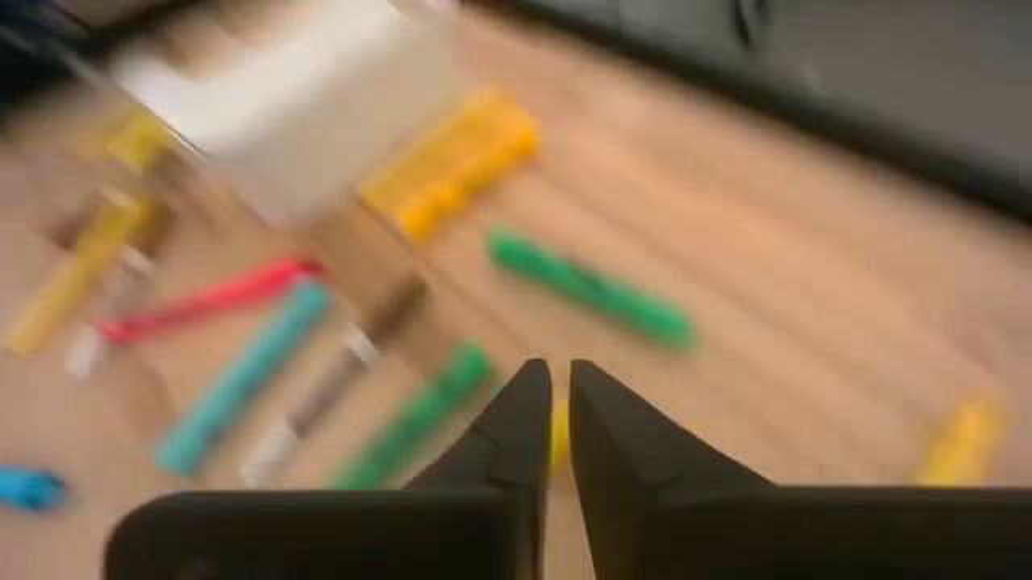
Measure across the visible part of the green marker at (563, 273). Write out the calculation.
Actual size ≈ 12.6 cm
Opposite edges: (489, 239), (693, 335)
Apparent size = √((693 − 489)² + (335 − 239)²) = 225 px
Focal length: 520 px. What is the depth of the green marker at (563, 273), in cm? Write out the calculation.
Distance from the camera = focal length × actual size ÷ apparent size = 520 × 12.6 ÷ 225 = 29.1 cm
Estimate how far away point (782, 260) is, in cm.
28.4
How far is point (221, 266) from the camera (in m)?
0.340
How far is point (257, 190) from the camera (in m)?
0.325
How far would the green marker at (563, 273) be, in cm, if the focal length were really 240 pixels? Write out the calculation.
Distance from the camera = focal length × actual size ÷ apparent size = 240 × 12.6 ÷ 225 = 13.4 cm
